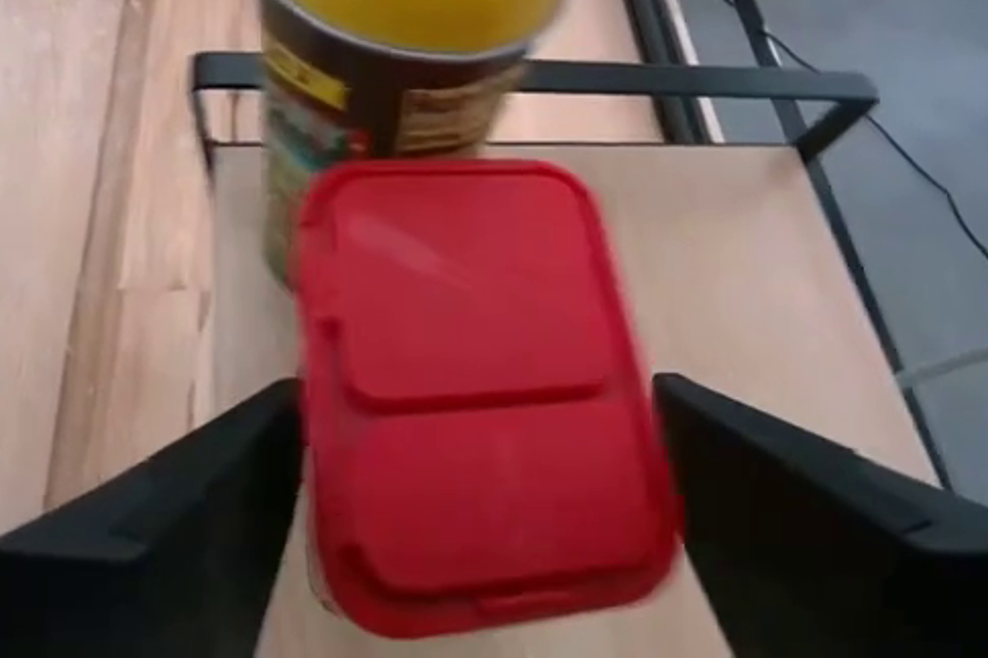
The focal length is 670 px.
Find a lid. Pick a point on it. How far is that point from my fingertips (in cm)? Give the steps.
Where the fingertips would meet: at (484, 408), depth ≈ 10.9 cm
Lid: at (494, 516), depth ≈ 8.0 cm
Ahead = object depth − fingertip depth = 8.0 − 10.9 = -2.9 cm
Right of the fingertips ≈ -0.2 cm
Down from the fingertips ≈ 0.8 cm
Total distance = √(ahead² + right² + down²) = √((-2.9)² + (-0.2)² + 0.8²) = 3.0 cm
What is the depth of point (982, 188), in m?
1.681
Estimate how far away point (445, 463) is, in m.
0.082
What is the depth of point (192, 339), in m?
0.318
